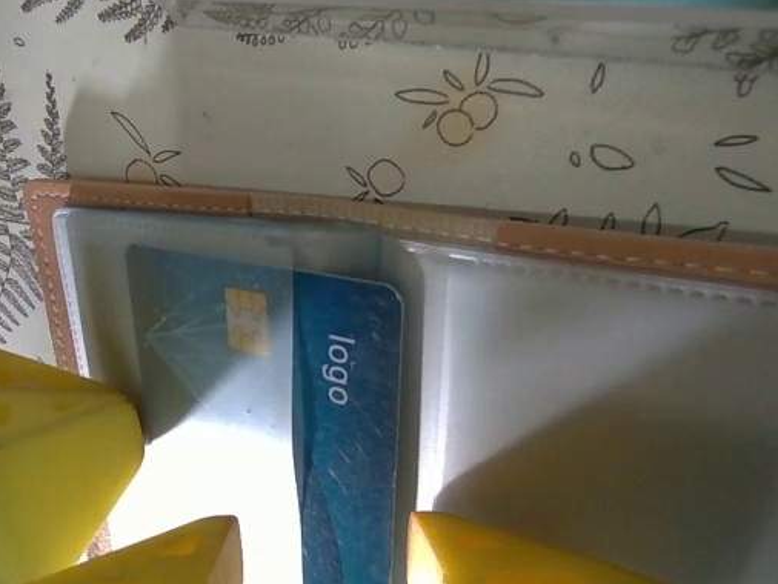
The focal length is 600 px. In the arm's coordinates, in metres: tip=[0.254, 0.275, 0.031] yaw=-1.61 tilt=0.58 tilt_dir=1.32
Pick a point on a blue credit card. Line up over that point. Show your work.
Blue credit card: pixel (345, 454)
Going straight down, the gripper lands at: (362, 503)
Gap right in the picture: about -0.003 m
Gap up in the picture: about 0.009 m
Picture right, in the arm's axes = (cos(yaw), sin(yaw)) = (cos(-1.61), sin(-1.61)) = (-0.039, -0.999)
Picture up, in the arm's axes = (-sin(yaw), cos(yaw)) = (0.999, -0.039)
Move = gap right * picture right + gap up * picture up = -0.003 * (-0.039, -0.999) + 0.009 * (0.999, -0.039) = (0.009, 0.003) m
New position = tip + move = (0.254, 0.275) + (0.009, 0.003) = (0.263, 0.278) m
Distance to move = sqrt(0.009^2 + 0.003^2) = 0.009 m
Already lined up (within 0.02 m)? 0.009 < 0.02, so yes
